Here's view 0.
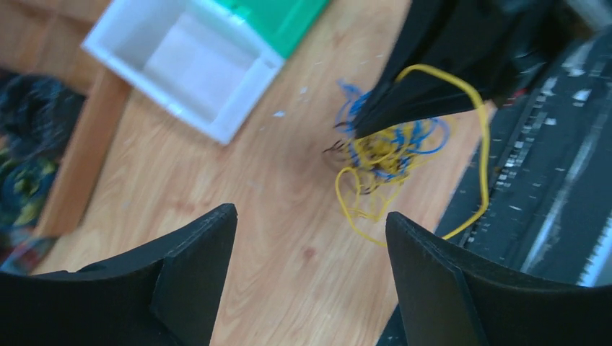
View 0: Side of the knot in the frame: left.
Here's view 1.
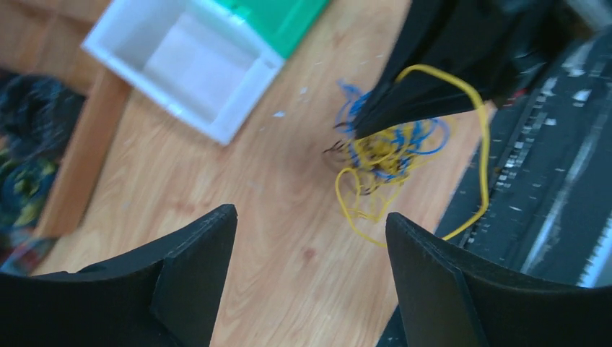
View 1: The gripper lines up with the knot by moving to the left.
